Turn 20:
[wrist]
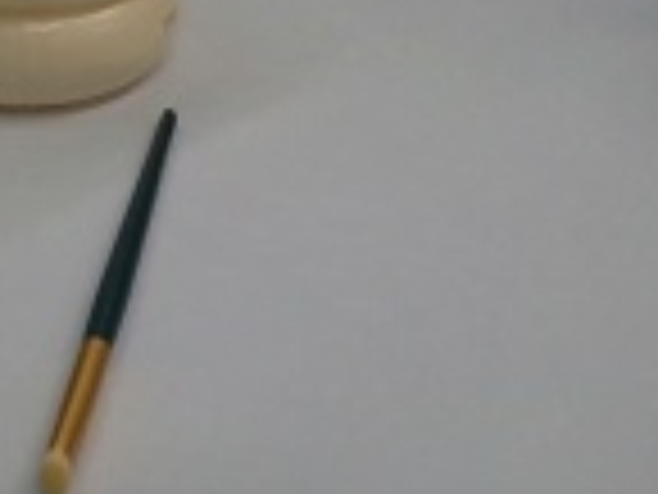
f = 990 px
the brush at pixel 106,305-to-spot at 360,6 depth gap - 7 inches
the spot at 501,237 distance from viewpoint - 12 inches
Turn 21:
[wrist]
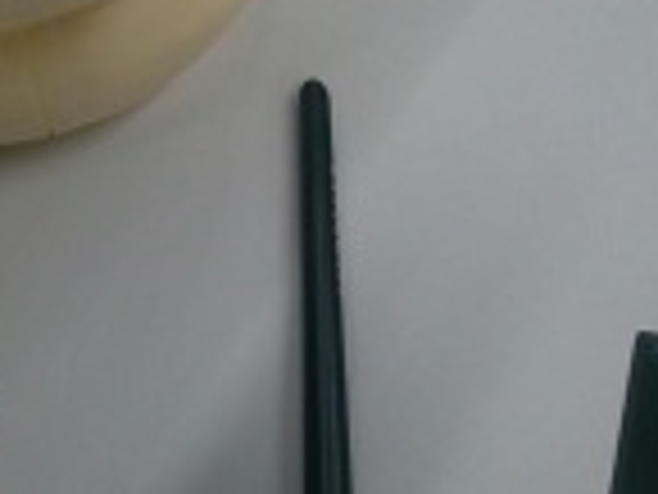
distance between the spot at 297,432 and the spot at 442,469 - 1 inch
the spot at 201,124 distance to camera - 7 inches
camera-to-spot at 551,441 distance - 6 inches
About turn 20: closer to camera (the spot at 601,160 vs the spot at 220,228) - The spot at 220,228
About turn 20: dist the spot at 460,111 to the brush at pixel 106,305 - 7 inches
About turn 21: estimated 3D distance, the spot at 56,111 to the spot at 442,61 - 3 inches
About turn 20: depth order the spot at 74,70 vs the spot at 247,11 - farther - The spot at 247,11
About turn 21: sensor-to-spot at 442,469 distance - 6 inches
